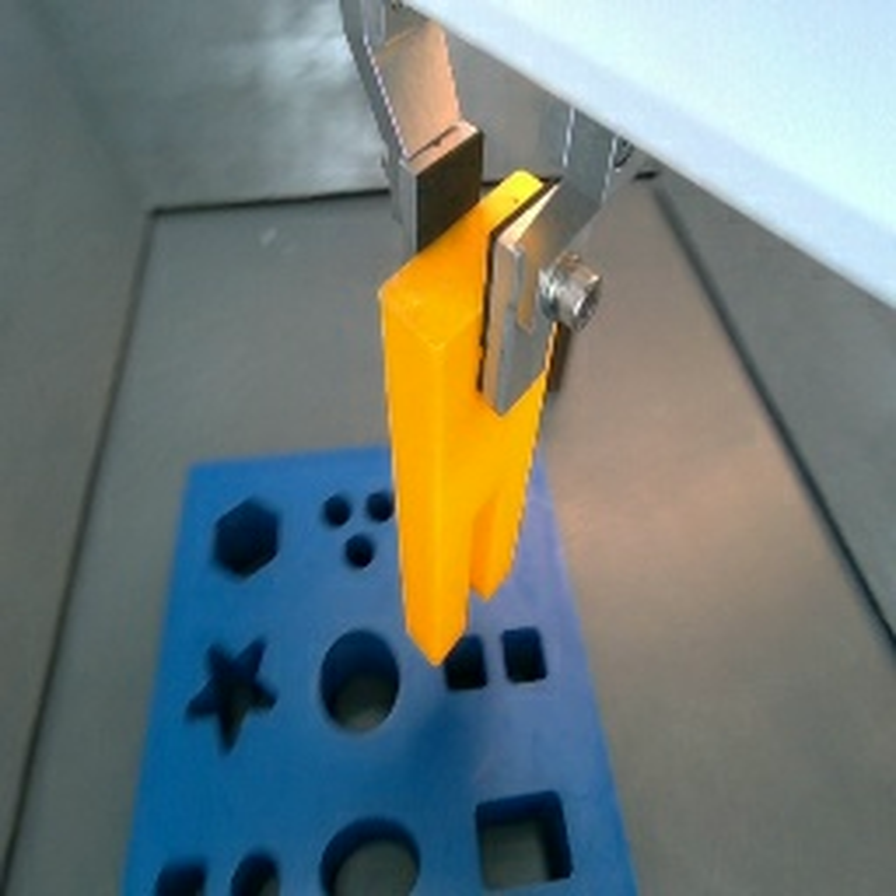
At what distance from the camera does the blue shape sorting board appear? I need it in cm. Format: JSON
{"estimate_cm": 27.6}

